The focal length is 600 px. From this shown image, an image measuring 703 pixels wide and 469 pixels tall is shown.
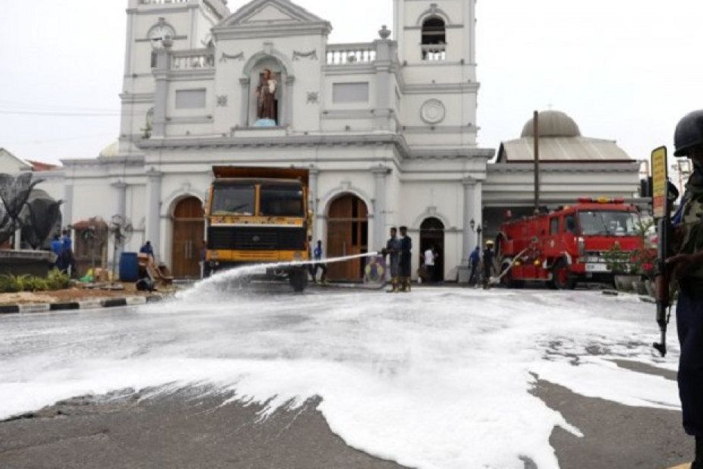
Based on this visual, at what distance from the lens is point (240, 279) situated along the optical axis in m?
16.0

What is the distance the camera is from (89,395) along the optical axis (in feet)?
14.1

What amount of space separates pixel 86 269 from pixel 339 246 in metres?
12.0

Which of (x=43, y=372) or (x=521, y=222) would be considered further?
(x=521, y=222)

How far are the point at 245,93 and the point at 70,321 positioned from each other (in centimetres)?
2082

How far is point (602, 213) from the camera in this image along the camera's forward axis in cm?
1764

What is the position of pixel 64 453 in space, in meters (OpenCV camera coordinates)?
(-1.47, 1.12, 3.12)

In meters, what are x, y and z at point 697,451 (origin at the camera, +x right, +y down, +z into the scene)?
(1.52, 0.95, 2.54)

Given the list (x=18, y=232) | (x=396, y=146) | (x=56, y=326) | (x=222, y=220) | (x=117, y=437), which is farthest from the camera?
(x=18, y=232)

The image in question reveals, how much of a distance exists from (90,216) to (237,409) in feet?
102

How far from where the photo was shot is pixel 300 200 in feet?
52.1

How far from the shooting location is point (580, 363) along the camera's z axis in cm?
552

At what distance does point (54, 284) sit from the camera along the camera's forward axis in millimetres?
14815

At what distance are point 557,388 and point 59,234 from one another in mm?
32421

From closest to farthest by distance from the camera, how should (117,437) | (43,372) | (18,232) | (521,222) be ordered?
(117,437) < (43,372) < (521,222) < (18,232)

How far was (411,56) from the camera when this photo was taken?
30.2 meters

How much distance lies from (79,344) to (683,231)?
235 inches

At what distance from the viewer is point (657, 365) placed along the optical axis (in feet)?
17.7

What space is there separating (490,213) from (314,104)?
12.9 metres

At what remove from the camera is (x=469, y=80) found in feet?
96.5

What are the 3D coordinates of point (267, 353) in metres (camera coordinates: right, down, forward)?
(-0.82, 1.17, 5.91)

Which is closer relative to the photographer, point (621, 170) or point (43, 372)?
point (43, 372)

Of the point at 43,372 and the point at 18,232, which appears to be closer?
the point at 43,372
